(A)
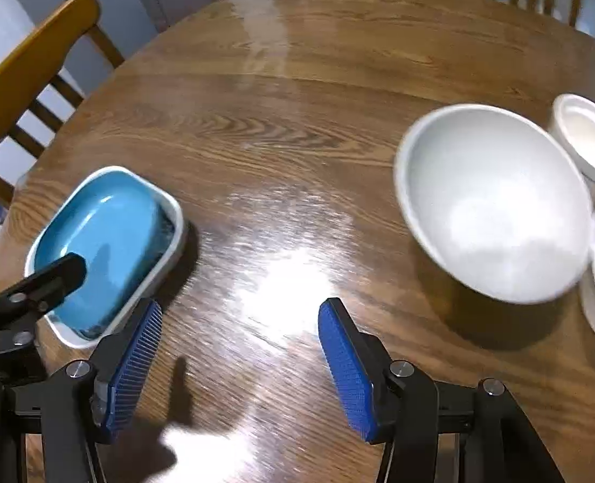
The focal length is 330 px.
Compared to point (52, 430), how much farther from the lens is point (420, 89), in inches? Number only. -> 9.4
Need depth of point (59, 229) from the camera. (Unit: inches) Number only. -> 9.6
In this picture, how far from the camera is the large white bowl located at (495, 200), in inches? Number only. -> 8.5
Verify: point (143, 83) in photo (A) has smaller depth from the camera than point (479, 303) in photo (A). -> No
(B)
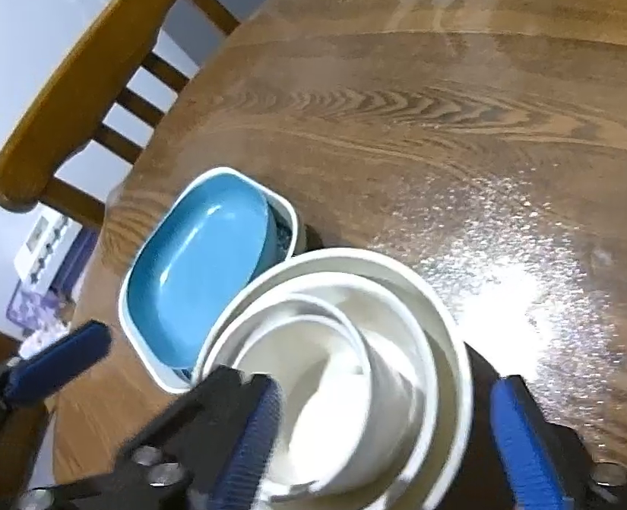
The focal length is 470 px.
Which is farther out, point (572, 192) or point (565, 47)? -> point (565, 47)
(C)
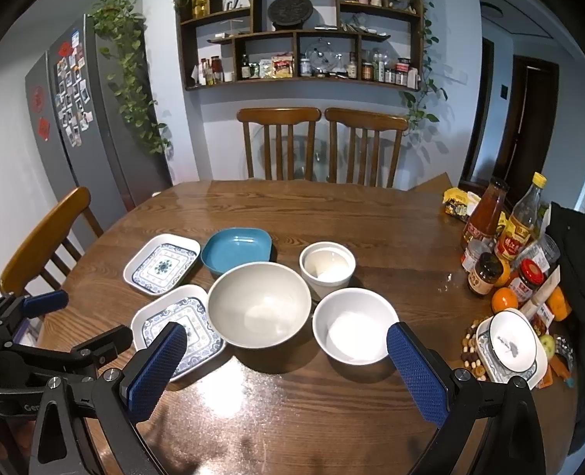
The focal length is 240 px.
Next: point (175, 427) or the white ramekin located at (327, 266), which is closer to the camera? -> point (175, 427)
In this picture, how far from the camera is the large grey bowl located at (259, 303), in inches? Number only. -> 13.7
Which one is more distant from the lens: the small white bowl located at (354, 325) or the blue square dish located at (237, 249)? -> blue square dish
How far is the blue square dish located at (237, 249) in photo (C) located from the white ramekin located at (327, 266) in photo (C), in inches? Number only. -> 7.1
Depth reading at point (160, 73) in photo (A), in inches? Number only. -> 14.8
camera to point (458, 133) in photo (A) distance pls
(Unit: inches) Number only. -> 8.0
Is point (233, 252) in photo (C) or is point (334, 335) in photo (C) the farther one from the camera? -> point (233, 252) in photo (C)
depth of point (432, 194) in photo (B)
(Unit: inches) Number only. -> 10.3
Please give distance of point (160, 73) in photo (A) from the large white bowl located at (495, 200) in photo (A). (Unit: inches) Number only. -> 16.3
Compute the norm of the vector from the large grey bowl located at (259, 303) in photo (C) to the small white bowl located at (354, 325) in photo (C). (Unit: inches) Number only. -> 5.6
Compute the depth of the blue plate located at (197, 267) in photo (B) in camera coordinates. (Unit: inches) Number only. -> 12.8
